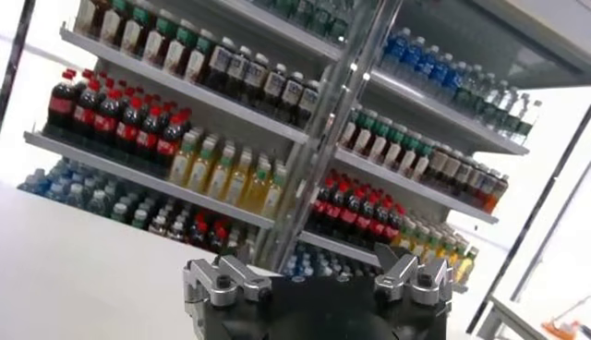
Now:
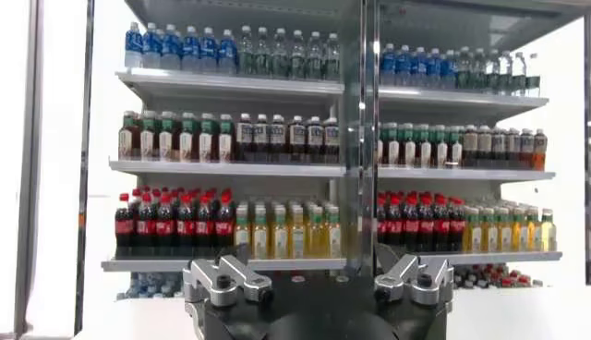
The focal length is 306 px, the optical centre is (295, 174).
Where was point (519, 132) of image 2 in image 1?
[487, 170]
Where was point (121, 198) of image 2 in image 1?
[65, 73]
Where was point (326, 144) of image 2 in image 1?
[299, 106]
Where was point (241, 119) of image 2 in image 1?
[221, 43]
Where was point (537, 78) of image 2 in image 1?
[530, 126]
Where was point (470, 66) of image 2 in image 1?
[474, 87]
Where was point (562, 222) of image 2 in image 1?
[486, 261]
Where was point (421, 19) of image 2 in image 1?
[452, 16]
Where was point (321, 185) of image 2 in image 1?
[285, 142]
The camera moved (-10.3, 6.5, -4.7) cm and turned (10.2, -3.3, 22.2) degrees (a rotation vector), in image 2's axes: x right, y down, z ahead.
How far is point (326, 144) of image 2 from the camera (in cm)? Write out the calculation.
Match in image 1: (299, 106)
Lens distortion: small
Corrected for the turn = (299, 106) rotated by (-10.2, 3.3, -22.2) degrees = (301, 160)
Disparity in x = 301 − 326 = -25 px
Pixels from centre = 301 − 295 = 6 px
Depth = (focal length × move right − pixels from centre × move ahead) / disparity = (306 × (-10.3) − 6 × (-4.7)) / (-25) = (-3151.8 − (-28.2)) / (-25) = -3123.6 / (-25) = 124.9 cm
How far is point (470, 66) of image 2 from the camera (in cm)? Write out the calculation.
Match in image 1: (474, 87)
Lens distortion: small
Corrected for the turn = (474, 87) rotated by (-10.2, 3.3, -22.2) degrees = (452, 78)
Disparity in x = 452 − 470 = -18 px
Pixels from centre = 452 − 295 = 157 px
Depth = (focal length × move right − pixels from centre × move ahead) / disparity = (306 × (-10.3) − 157 × (-4.7)) / (-18) = (-3151.8 − (-737.9)) / (-18) = -2413.9 / (-18) = 134.1 cm
